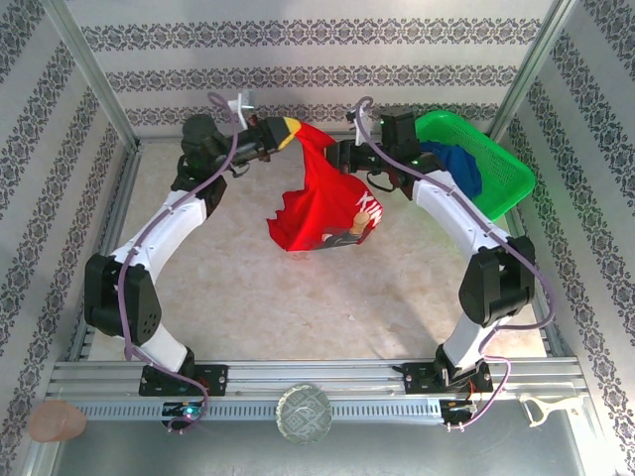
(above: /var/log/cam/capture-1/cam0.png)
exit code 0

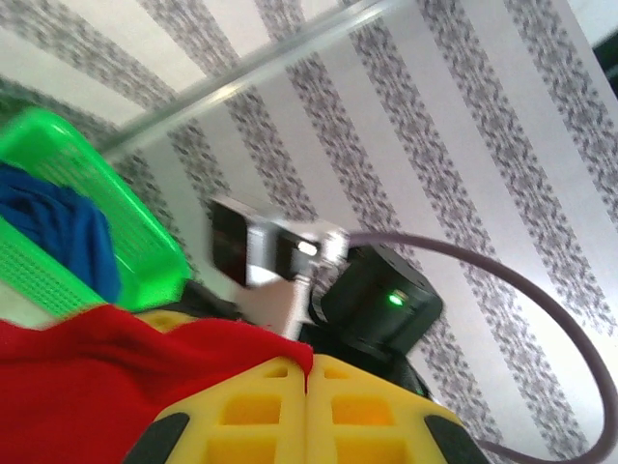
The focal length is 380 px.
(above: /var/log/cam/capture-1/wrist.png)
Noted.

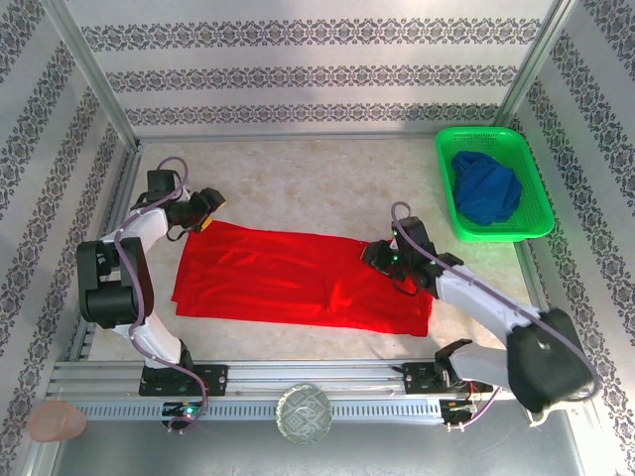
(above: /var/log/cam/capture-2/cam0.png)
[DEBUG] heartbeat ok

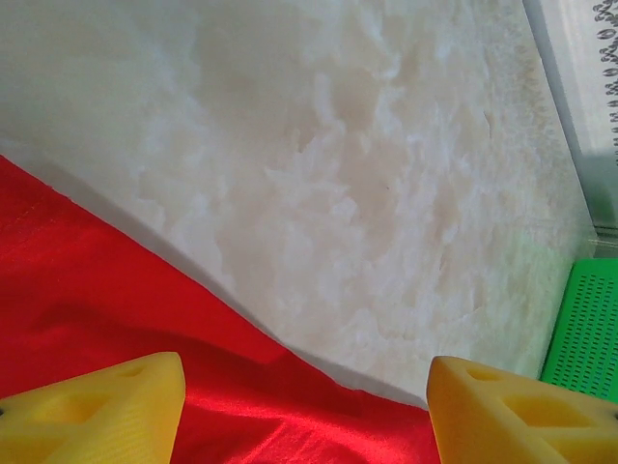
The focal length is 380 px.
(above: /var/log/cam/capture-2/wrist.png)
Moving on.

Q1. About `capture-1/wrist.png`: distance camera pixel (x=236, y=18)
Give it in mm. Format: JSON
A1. {"answer_mm": 588}

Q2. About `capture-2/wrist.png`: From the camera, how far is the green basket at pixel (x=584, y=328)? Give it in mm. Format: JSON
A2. {"answer_mm": 570}

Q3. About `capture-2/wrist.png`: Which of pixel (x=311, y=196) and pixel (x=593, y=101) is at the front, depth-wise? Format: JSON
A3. {"answer": "pixel (x=311, y=196)"}

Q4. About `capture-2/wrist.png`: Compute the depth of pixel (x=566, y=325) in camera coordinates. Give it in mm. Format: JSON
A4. {"answer_mm": 592}

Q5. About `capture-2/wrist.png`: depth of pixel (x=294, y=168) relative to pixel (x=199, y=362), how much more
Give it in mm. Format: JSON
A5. {"answer_mm": 29}

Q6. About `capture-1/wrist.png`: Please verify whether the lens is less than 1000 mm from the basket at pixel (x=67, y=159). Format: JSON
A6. {"answer": true}

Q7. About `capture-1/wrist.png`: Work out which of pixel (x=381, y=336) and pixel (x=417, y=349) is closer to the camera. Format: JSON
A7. {"answer": "pixel (x=381, y=336)"}

